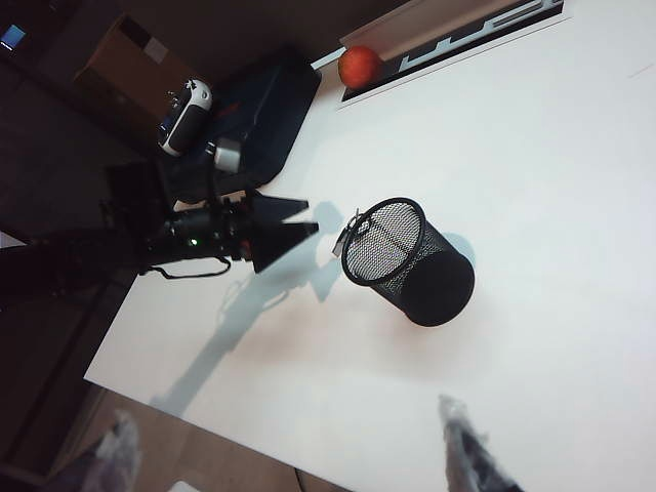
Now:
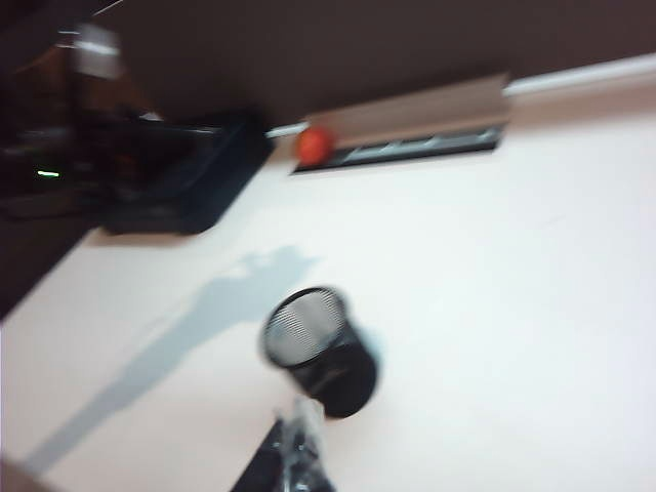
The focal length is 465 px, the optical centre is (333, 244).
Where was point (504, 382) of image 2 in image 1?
[608, 257]
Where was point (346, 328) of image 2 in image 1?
[423, 233]
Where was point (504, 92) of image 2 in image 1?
out of view
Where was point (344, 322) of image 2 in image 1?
[420, 227]
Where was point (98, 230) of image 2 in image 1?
[178, 202]
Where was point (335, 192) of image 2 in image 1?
[390, 107]
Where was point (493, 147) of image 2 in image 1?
[561, 9]
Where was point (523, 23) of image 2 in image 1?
out of view
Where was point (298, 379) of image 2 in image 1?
[383, 294]
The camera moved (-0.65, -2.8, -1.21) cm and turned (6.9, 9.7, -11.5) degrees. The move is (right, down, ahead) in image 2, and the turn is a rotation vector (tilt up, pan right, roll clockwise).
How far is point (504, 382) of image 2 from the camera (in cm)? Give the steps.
Same point in image 1: (608, 257)
Lens distortion: small
Without the rotation = (608, 257) rotated by (-6.9, -9.7, 11.5) degrees = (502, 354)
Shift in y = 354 - 382 = -28 px
Pixels from centre = 354 - 244 = 110 px
Depth = (focal length * move down - pixels from centre * move ahead) / shift = (465 * (-2.8) - 110 * (-1.21)) / (-28) = (-1302 - (-133.1)) / (-28) = -1168.9 / (-28) = 41.7 cm
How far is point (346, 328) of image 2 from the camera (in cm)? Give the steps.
Same point in image 1: (423, 233)
Lens distortion: small
Without the rotation = (423, 233) rotated by (-6.9, -9.7, 11.5) degrees = (339, 299)
Shift in y = 299 - 328 = -29 px
Pixels from centre = 299 - 244 = 55 px
Depth = (focal length * move down - pixels from centre * move ahead) / shift = (465 * (-2.8) - 55 * (-1.21)) / (-29) = (-1302 - (-66.55)) / (-29) = -1235.45 / (-29) = 42.6 cm
